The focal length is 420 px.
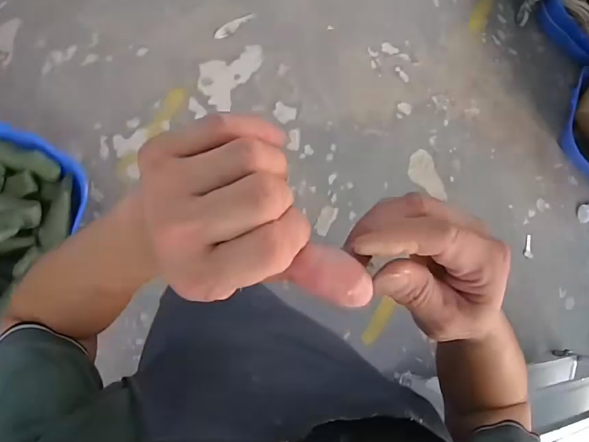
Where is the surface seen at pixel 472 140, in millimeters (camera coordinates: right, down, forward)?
(692, -283, 1496)

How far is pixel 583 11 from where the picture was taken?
1326 mm

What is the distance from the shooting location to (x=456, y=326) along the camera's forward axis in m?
0.208

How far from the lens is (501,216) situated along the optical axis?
4.888ft

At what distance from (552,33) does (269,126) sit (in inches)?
74.46

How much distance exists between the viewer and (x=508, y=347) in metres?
0.288

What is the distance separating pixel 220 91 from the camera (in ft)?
4.479

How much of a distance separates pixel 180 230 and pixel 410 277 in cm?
10.5

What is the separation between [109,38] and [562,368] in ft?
6.834

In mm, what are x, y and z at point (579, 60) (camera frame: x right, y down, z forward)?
(1260, -613, 1410)

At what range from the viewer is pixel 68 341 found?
30.7 centimetres

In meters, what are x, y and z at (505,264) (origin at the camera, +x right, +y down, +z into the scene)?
(0.107, 0.025, 0.194)

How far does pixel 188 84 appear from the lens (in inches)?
52.69

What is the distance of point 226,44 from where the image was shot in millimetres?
1385

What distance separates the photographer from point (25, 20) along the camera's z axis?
4.053ft
